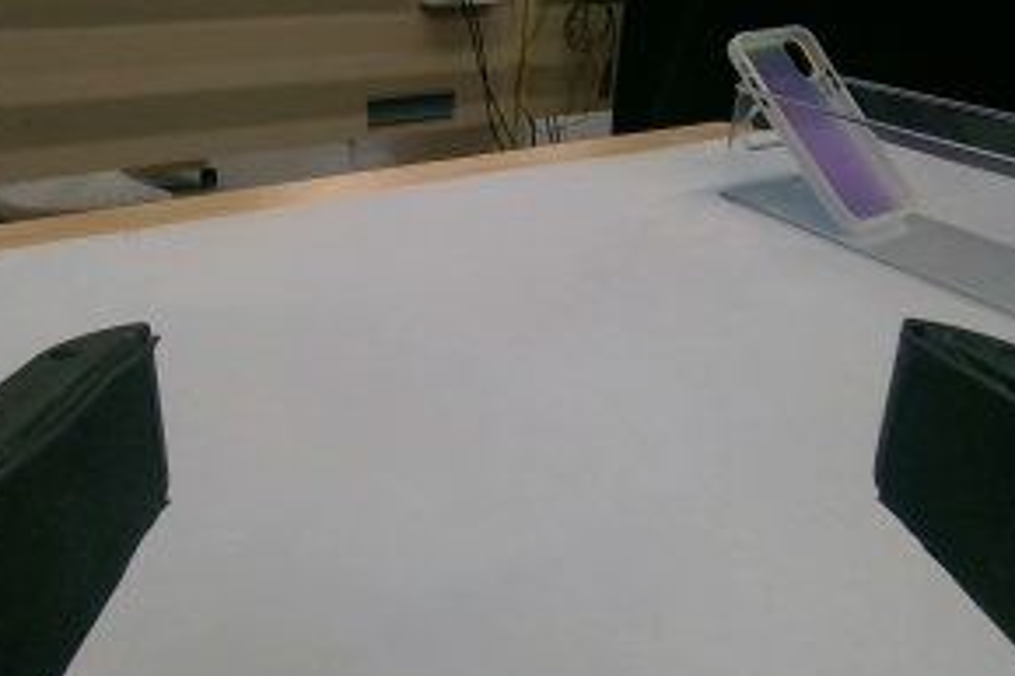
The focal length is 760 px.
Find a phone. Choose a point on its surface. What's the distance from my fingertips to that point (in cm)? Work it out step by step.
Where the fingertips would meet: pixel (503, 355), depth ≈ 11.4 cm
Phone: pixel (778, 61), depth ≈ 49.0 cm
Forward = object depth - fingertip depth = 49.0 - 11.4 = 37.6 cm
Right of the fingertips ≈ 21.1 cm
Down from the fingertips ≈ -16.5 cm
Total distance = sqrt(forward^2 + right^2 + down^2) = sqrt(37.6^2 + 21.1^2 + (-16.5)^2) = 46.2 cm
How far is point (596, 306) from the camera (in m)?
0.362
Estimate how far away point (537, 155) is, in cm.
64.2
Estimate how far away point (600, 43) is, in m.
1.786
